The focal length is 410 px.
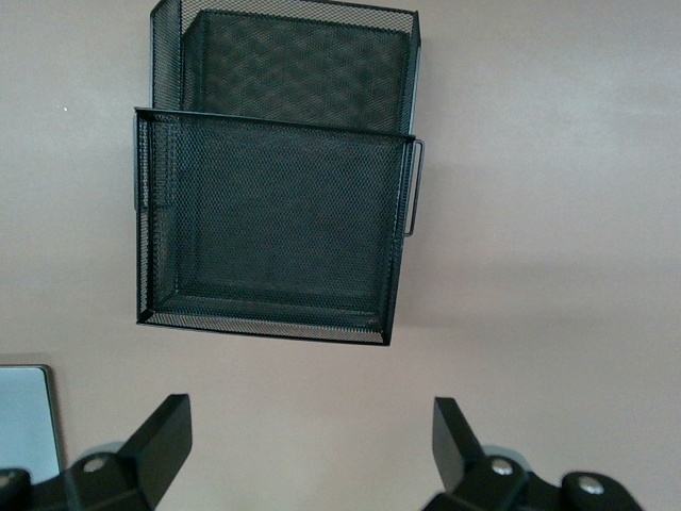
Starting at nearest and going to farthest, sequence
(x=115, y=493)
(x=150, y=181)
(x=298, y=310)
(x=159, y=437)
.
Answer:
(x=115, y=493) → (x=159, y=437) → (x=150, y=181) → (x=298, y=310)

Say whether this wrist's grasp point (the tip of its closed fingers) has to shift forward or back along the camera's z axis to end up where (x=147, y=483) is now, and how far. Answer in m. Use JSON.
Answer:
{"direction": "back", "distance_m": 0.048}

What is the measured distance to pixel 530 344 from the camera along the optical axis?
22.01 inches

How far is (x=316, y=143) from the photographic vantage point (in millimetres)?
379

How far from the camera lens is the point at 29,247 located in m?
0.53

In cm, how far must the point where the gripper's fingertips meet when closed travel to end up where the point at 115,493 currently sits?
8.1

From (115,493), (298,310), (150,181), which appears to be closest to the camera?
(115,493)

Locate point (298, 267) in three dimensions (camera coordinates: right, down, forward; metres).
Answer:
(-0.056, 0.013, 0.518)

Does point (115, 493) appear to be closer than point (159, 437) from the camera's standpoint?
Yes

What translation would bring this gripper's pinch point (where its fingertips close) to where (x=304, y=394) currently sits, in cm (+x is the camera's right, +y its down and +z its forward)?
(-4.3, 13.1, 40.8)

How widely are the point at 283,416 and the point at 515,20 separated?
1.927 ft

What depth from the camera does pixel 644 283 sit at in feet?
1.78

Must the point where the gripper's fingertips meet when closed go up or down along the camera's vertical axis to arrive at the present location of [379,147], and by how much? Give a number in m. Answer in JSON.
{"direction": "up", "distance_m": 0.160}

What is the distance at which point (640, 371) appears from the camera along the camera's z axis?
22.39 inches

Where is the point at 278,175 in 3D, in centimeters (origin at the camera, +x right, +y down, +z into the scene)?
(-6.8, -8.6, 43.1)

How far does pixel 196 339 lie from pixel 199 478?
0.22 m

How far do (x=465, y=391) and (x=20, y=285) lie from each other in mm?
615

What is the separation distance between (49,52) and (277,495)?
65.6cm

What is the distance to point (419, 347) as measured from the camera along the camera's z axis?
55.9 centimetres

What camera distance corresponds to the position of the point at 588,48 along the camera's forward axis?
19.18 inches

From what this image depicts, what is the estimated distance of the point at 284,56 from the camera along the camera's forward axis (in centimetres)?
48.4

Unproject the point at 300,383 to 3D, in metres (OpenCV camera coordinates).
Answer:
(-0.059, 0.175, 0.568)

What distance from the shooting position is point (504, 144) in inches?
20.00

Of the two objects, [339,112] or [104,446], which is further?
[104,446]

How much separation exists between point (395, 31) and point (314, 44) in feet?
0.31

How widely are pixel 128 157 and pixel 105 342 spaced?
0.822ft

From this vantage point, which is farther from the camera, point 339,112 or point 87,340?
point 87,340
